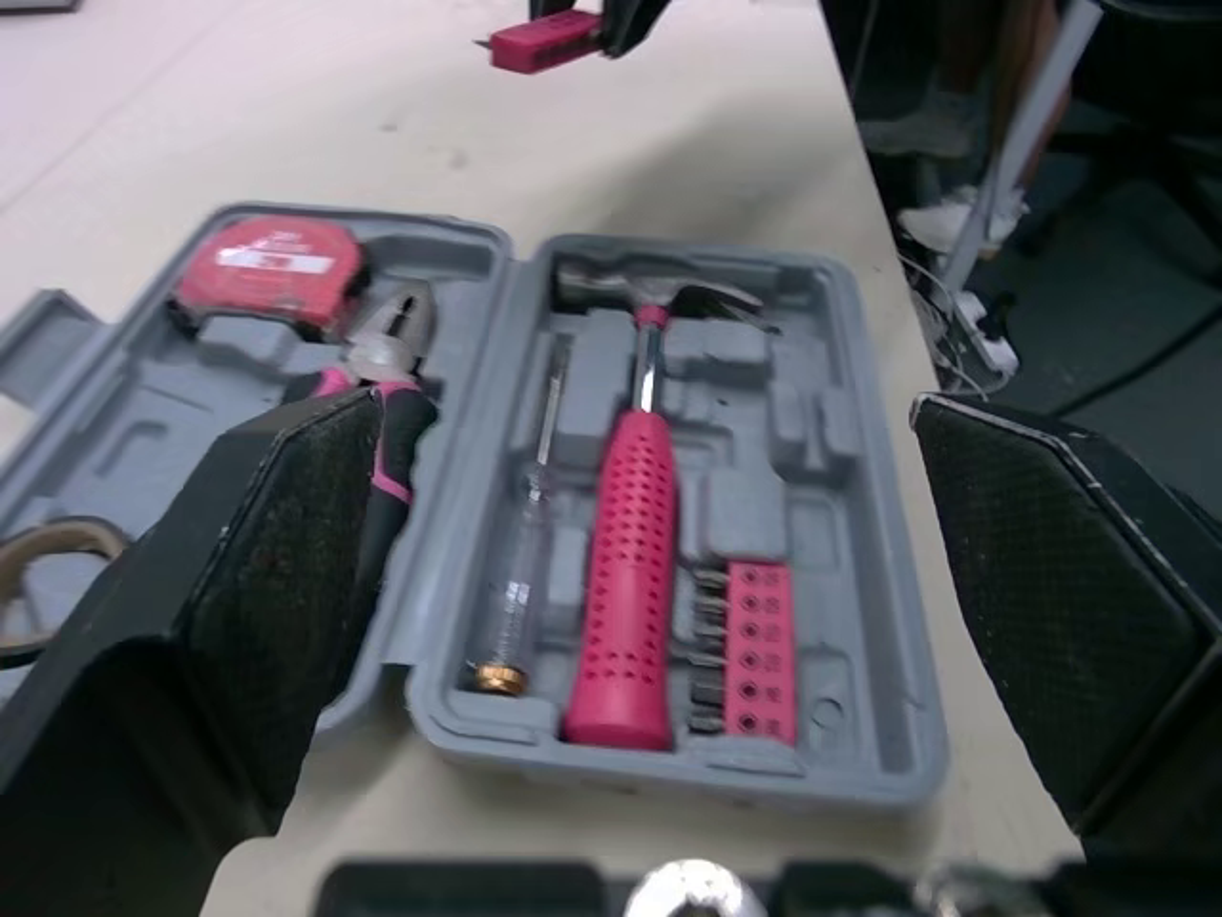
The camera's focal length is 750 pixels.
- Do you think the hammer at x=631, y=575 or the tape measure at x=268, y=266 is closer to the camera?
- the hammer
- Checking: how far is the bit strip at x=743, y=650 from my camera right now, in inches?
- 6.9 in
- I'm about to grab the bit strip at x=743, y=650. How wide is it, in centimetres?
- 2.5 cm
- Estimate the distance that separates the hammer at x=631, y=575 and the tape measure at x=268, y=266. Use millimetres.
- 172 mm
